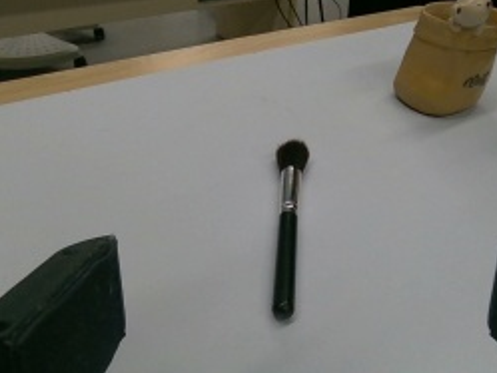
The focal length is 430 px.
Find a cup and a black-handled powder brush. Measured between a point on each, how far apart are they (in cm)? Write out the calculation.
Cup: pixel (450, 54), depth ≈ 35.3 cm
Black-handled powder brush: pixel (292, 154), depth ≈ 30.8 cm
Offset across the image ≈ 16.1 cm
Depth offset = 35.3 - 30.8 = 4.5 cm
Distance = sqrt(offset across the image^2 + depth offset^2) = sqrt(16.1^2 + 4.5^2) = 16.7 cm
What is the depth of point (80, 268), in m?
0.08
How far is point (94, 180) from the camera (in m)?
0.30
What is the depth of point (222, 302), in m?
0.23
